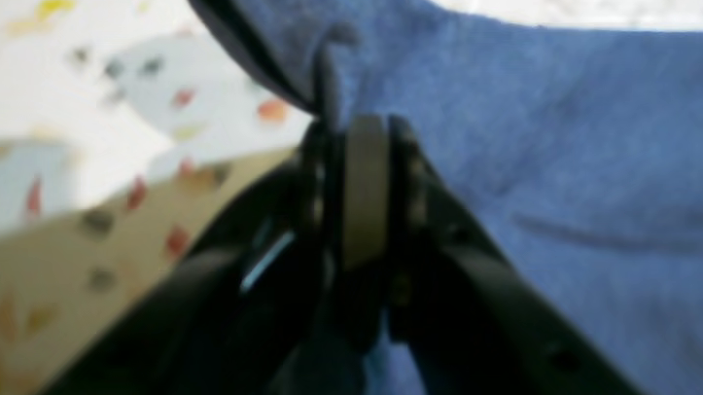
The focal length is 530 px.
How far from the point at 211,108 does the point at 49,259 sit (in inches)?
3.03

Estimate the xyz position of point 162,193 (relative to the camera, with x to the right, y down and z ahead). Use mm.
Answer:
(-68, -2, 190)

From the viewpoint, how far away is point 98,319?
0.173 m

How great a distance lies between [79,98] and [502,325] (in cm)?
18.1

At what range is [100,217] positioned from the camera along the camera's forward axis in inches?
7.20

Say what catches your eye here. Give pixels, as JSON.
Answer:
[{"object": "T-shirt", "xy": [598, 157]}]

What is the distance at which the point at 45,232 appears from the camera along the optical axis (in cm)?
17.8

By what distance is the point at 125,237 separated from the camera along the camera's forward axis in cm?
18.3

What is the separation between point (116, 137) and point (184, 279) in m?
0.134

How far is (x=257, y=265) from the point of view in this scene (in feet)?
0.271

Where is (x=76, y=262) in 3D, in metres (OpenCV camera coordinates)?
(-0.092, 0.022, 0.177)

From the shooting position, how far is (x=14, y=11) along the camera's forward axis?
0.198 meters

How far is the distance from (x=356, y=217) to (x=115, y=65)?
146 millimetres

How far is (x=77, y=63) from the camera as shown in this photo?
197mm

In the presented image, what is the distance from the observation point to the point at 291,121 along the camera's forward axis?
0.209 meters
